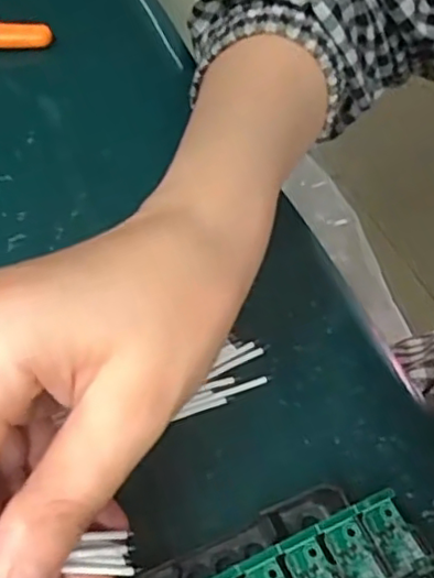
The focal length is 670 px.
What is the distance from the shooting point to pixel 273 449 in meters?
0.251

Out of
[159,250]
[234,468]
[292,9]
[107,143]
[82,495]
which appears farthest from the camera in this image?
[107,143]

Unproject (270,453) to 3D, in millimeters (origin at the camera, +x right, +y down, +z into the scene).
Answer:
(19, 60, 250)

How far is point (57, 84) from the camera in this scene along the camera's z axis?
0.325 m

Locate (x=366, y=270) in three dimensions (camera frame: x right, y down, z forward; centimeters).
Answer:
(23.4, -3.1, 109.5)

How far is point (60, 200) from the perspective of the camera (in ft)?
0.963

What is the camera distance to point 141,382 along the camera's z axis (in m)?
0.170

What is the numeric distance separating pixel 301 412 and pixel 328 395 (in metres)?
0.013

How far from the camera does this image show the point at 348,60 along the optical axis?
0.296 metres

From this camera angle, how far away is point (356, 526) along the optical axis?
0.216 meters

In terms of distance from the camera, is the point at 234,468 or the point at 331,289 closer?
the point at 234,468

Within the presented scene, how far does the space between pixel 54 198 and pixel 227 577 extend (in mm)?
173

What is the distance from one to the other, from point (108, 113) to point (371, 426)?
0.615 feet

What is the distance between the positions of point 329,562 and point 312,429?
5.6 cm

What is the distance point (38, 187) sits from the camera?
29.6 centimetres

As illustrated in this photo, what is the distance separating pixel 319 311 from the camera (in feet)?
0.924

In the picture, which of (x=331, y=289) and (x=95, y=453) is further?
(x=331, y=289)

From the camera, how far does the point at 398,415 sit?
263mm

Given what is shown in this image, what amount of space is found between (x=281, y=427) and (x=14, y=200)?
149mm

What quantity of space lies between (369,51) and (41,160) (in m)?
0.157

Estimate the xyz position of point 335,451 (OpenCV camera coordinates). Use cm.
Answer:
(4.2, 5.9, 25.3)

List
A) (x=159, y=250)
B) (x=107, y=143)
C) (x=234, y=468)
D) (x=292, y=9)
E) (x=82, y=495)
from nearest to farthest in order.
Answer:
(x=82, y=495) < (x=159, y=250) < (x=234, y=468) < (x=292, y=9) < (x=107, y=143)

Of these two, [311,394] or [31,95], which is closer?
[311,394]
